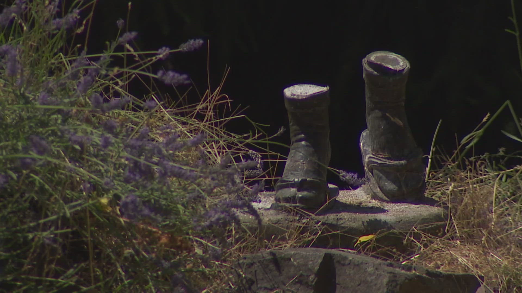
Input: How much does the lavender flower spike at pixel (173,77) measure along its longest side?
Output: 0.06 m
Input: Could you tell me the width of the lavender flower spike at pixel (173,77)?
Output: 0.02 m
Input: How long do you think the gray concrete slab at pixel (347,218) is?
Output: 0.46 m
